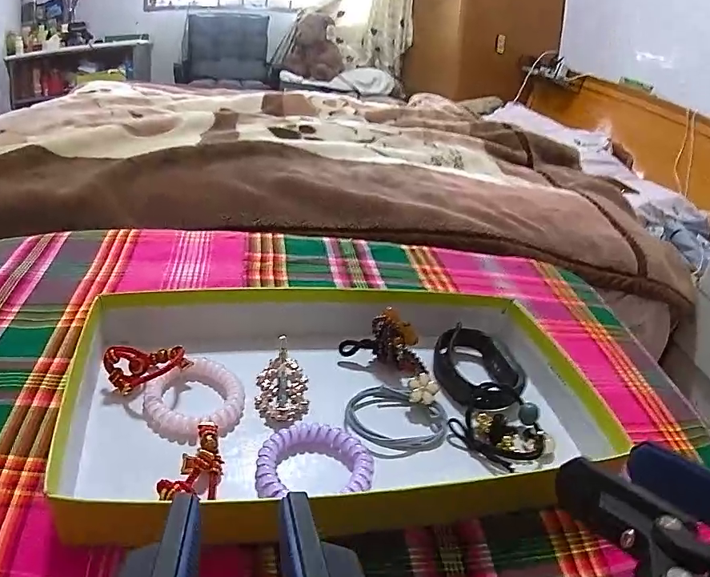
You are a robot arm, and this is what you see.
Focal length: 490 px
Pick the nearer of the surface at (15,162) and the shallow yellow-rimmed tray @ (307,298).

the shallow yellow-rimmed tray @ (307,298)

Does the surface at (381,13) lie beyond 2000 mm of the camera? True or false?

true

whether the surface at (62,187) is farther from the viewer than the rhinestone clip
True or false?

true

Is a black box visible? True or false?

false

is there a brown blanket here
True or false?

true

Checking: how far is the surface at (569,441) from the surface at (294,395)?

around 170 mm

